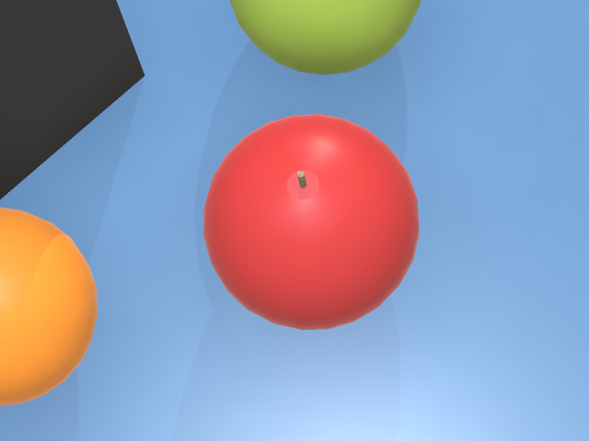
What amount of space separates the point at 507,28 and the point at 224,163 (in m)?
0.146

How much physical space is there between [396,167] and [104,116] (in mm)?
142

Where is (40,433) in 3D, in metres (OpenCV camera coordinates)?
(-0.097, 0.082, 0.697)

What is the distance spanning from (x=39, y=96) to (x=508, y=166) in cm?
18.6

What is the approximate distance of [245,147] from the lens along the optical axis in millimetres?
663

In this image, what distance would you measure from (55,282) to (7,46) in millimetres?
87

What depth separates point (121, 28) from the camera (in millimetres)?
705

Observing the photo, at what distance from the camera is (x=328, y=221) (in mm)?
640

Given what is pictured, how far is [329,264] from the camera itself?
642 mm

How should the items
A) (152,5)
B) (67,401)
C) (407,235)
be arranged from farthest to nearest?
(152,5), (67,401), (407,235)

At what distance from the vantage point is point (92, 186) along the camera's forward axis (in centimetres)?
73.2

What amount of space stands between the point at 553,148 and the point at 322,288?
0.428 ft

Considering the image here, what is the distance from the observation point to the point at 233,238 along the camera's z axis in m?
0.651

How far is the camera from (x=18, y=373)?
654 millimetres

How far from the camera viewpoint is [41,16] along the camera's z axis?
2.151ft

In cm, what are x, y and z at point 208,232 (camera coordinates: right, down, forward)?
(-3.2, 0.5, 66.5)

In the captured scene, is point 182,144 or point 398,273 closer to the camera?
point 398,273

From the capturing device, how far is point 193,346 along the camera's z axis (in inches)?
27.73

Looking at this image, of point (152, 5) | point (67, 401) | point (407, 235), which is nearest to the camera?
point (407, 235)

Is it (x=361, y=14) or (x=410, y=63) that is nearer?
(x=361, y=14)

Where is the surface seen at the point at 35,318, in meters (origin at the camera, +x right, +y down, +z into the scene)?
(-0.093, 0.035, 0.649)

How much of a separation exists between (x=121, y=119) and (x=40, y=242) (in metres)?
0.097
